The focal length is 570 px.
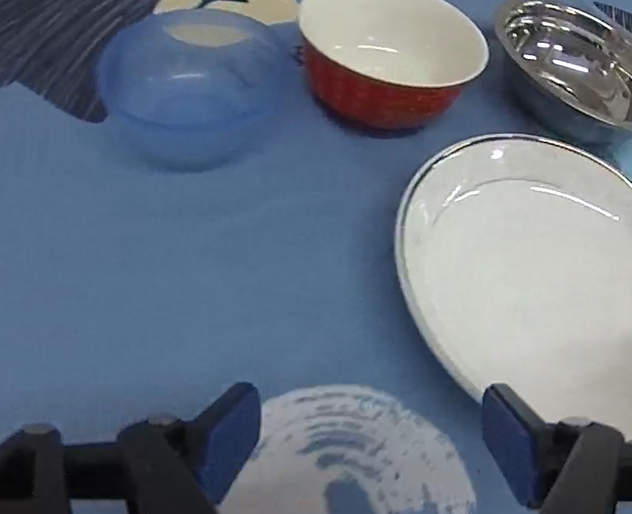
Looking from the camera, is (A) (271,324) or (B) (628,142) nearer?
(A) (271,324)

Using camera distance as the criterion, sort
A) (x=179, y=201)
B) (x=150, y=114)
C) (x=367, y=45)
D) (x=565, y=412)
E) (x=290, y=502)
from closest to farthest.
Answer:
(x=290, y=502) < (x=565, y=412) < (x=179, y=201) < (x=150, y=114) < (x=367, y=45)

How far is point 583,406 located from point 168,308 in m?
0.194

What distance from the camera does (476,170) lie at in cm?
29.7

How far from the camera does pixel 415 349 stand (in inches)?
10.09

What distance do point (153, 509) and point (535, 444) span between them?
0.071 metres

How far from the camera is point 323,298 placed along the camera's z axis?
0.870 feet

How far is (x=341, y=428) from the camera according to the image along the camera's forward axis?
9.10 inches

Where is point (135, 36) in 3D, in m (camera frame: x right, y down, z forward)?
(-0.105, -0.123, 0.296)

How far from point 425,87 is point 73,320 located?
0.203 metres

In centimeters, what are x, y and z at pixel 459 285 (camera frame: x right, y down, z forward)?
(6.8, 1.4, 26.6)

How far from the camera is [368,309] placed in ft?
0.871

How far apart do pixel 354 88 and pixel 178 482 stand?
0.247m

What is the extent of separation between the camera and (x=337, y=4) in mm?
329

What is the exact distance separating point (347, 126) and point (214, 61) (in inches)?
3.75

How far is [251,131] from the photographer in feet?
1.049

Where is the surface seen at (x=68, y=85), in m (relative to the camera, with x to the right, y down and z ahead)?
(-0.157, -0.106, 0.325)

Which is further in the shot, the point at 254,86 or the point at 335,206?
the point at 254,86

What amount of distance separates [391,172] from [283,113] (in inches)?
2.92

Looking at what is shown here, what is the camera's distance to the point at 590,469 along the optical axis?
7.8 centimetres

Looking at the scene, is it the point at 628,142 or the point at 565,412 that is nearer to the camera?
the point at 565,412

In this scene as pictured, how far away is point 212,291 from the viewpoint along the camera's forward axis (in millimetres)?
259

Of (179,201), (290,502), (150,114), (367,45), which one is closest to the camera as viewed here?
(290,502)
